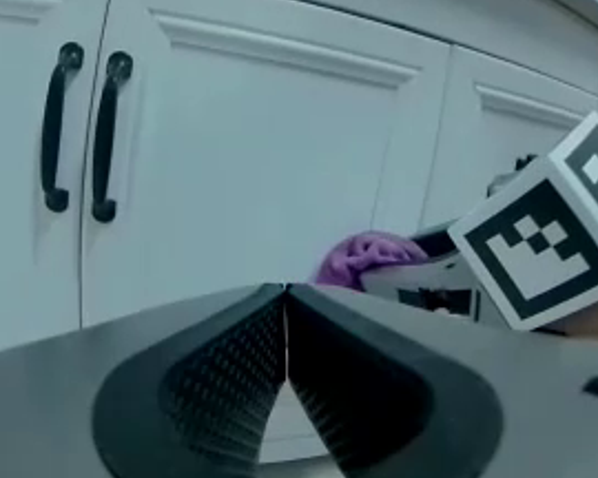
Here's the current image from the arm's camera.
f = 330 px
Operator: Along the viewing direction, how far away is point (21,69), in cm? Tell me briefly.
Robot: Looks like 17.2 centimeters.
Operator: Check if point (89,215) is closer to camera than point (375,142).
Robot: yes
Operator: Report the depth value at point (297,71). In cm, please. Tell me briefly.
Robot: Estimated at 22.9 centimeters.
Operator: What distance separates point (224,282) from the camera, in cm? Tell me briefly.
Robot: That's 28.5 centimeters.
Operator: Estimate depth: point (576,147). In cm, please. Tell me briefly.
Robot: That's 12.4 centimeters.
